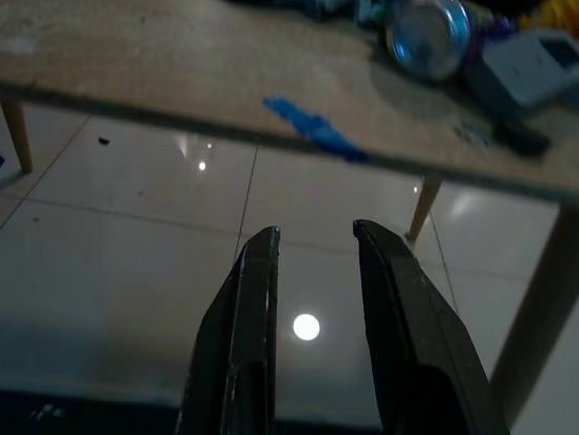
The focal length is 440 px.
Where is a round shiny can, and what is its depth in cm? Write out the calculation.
Pixel: (427, 24)
Opposite edges: (384, 22), (469, 45)
Size in the image = √((469 - 384)² + (45 - 22)²) = 88 px
Actual size ≈ 7.0 cm
Distance from the camera = focal length · actual size / size in the image = 440 · 7.0 / 88 = 35.0 cm
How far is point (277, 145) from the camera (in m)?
0.240
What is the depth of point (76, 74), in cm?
24.5
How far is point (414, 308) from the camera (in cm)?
7.5
